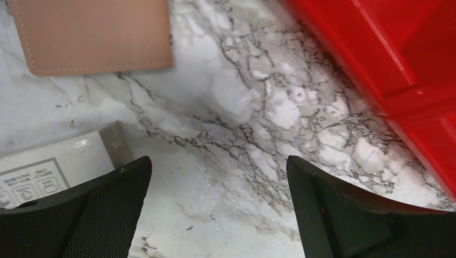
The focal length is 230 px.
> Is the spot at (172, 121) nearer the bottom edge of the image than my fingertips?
no
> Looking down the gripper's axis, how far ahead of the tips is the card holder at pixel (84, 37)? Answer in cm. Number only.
3.7
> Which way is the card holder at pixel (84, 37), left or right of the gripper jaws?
left
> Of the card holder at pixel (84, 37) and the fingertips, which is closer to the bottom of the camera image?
the fingertips
